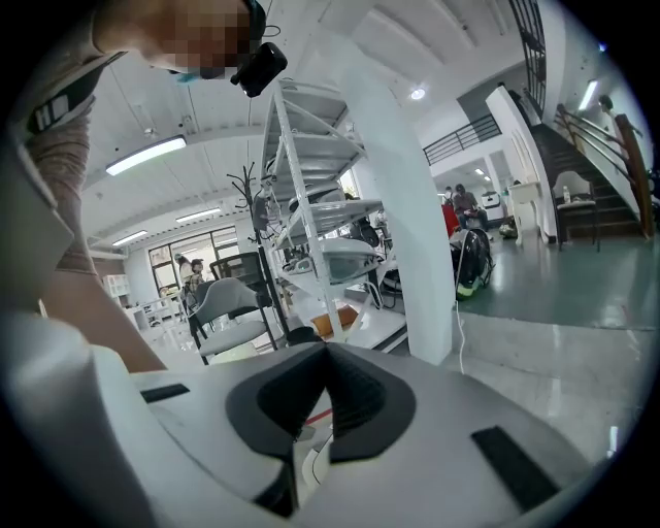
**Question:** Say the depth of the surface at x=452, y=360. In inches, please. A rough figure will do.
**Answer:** 25 inches.

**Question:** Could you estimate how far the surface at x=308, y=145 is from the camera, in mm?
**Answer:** 750 millimetres.

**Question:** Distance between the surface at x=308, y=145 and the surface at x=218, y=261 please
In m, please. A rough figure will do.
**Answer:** 1.15 metres.

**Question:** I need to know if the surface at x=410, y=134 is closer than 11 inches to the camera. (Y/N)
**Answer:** N.

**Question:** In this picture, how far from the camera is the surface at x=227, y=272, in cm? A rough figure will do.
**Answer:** 125 centimetres.

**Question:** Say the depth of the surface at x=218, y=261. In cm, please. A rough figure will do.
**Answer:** 119 centimetres.

